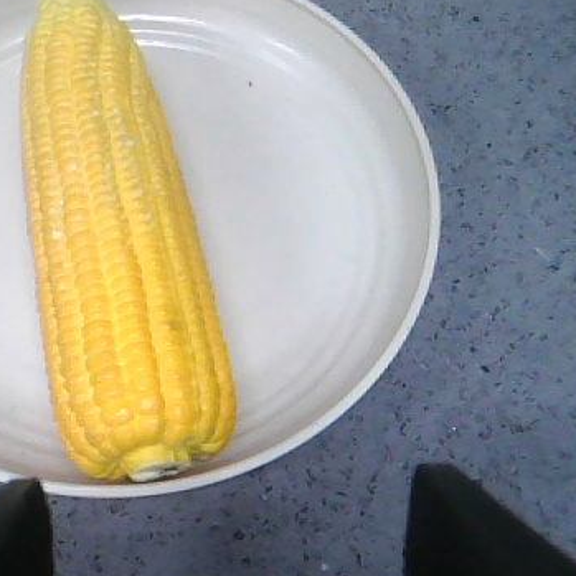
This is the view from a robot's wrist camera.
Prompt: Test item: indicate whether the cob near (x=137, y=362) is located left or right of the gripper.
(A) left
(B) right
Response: A

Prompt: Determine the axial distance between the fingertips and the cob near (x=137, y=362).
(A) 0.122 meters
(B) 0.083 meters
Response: B

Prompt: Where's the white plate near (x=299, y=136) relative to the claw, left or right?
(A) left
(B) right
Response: B

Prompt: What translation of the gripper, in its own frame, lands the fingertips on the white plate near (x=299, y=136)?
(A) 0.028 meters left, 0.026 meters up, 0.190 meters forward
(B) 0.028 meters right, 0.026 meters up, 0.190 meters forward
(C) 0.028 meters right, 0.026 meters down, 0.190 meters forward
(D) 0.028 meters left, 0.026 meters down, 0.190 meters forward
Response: B

